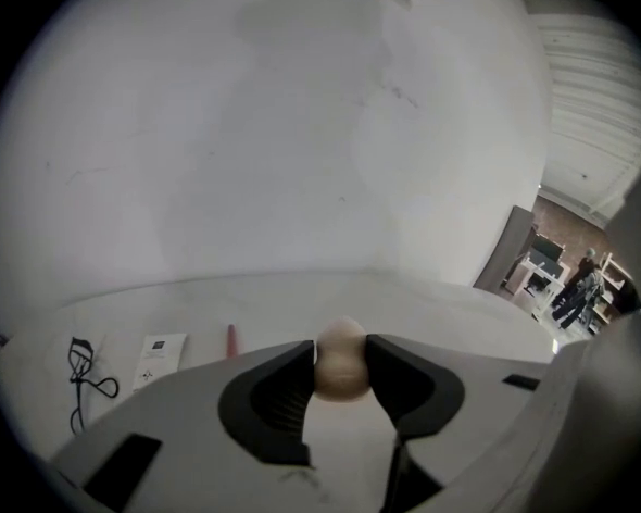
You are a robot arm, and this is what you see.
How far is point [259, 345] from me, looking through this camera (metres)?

0.158 metres.

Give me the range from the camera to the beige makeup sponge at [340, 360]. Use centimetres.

9.3 centimetres.

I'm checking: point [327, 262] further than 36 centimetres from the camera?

No.

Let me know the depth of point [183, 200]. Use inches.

6.7 inches.

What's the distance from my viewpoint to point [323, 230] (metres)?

0.255 metres.

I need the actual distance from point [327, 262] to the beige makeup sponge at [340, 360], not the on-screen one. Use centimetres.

20.1 centimetres.

